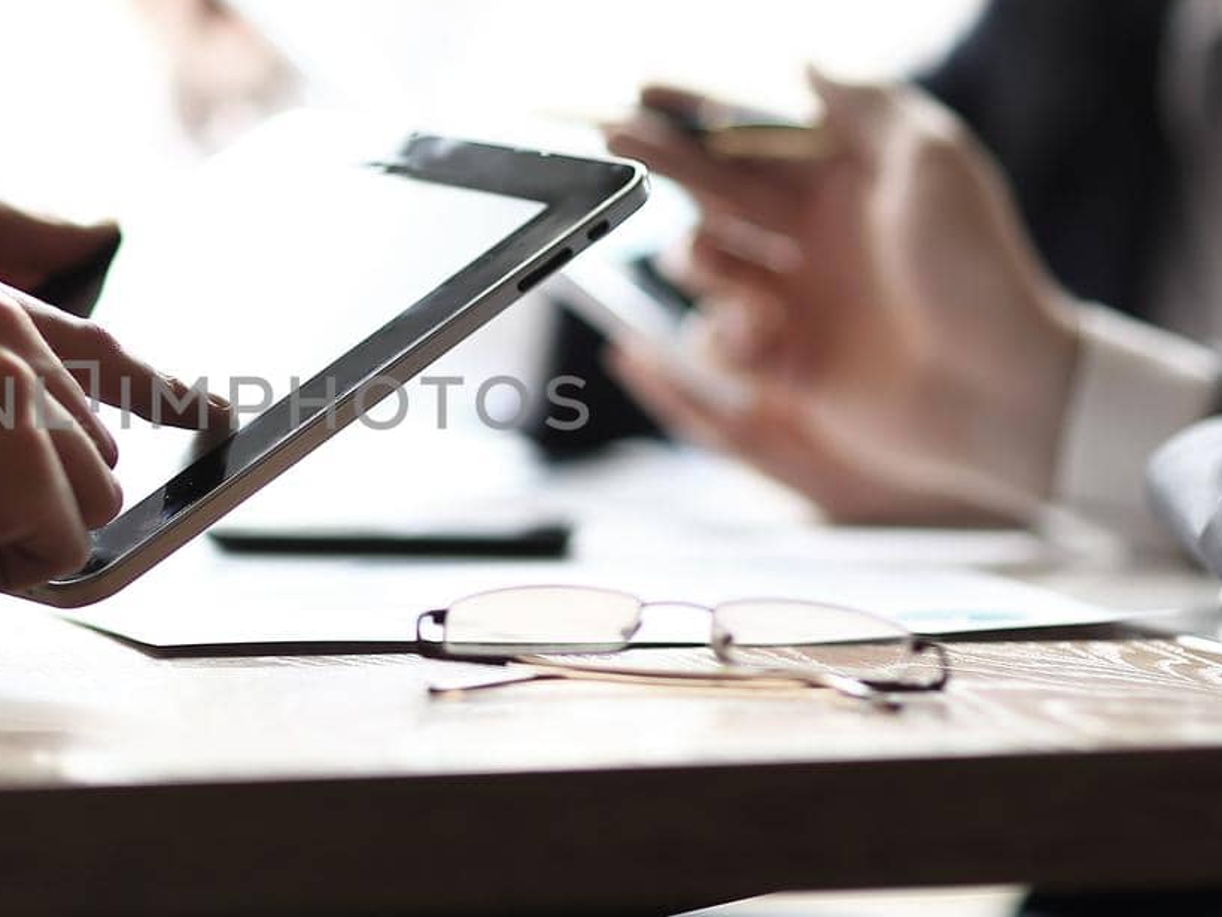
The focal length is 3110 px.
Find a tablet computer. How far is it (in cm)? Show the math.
Pixel: (398, 224)
Edges: (32, 597), (550, 152)
Span in the image = √((550 − 32)² + (597 − 152)²) = 683 px
Real span ≈ 17.3 cm
Depth = focal length × real span ÷ span in the image = 3110 × 17.3 ÷ 683 = 78.8 cm
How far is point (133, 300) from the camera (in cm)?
85.9
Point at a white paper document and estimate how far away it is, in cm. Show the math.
Pixel: (413, 589)
Edges: (76, 610), (1106, 610)
Span in the image = 1106 − 76 = 1030 px
Real span ≈ 28.1 cm
Depth = focal length × real span ÷ span in the image = 3110 × 28.1 ÷ 1030 = 84.8 cm
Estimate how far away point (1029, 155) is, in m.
1.372
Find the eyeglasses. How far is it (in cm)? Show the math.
Pixel: (735, 644)
Edges: (415, 629), (950, 658)
Span in the image = √((950 − 415)² + (658 − 629)²) = 536 px
Real span ≈ 12.9 cm
Depth = focal length × real span ÷ span in the image = 3110 × 12.9 ÷ 536 = 74.8 cm
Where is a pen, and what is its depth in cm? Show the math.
Pixel: (723, 128)
Edges: (541, 112), (832, 143)
Span in the image = √((832 − 541)² + (143 − 112)²) = 293 px
Real span ≈ 10.6 cm
Depth = focal length × real span ÷ span in the image = 3110 × 10.6 ÷ 293 = 112.5 cm
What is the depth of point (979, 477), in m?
1.104
